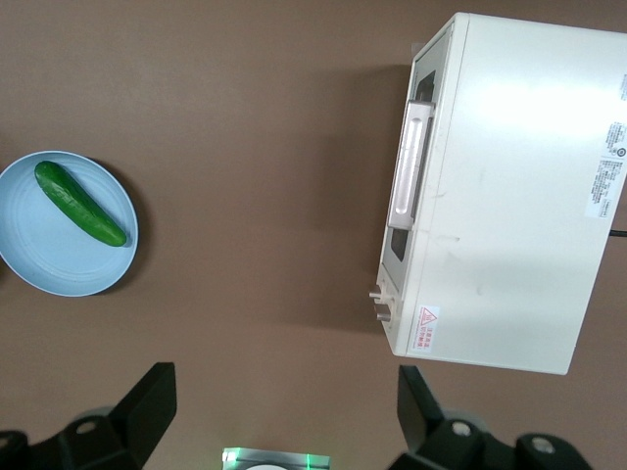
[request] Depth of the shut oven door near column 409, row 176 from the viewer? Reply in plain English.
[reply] From the lens, the shut oven door near column 409, row 176 is about 15.6 inches away.
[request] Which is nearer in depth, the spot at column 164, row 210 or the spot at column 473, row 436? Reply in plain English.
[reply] Looking at the spot at column 164, row 210 and the spot at column 473, row 436, the camera sits closer to the spot at column 473, row 436.
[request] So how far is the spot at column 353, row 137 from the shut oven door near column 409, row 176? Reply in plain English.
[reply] The direct distance between the spot at column 353, row 137 and the shut oven door near column 409, row 176 works out to 8.0 inches.
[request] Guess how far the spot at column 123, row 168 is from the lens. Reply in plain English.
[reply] The camera is separated from the spot at column 123, row 168 by 22.7 inches.
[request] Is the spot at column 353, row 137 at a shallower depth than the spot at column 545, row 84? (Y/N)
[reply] N
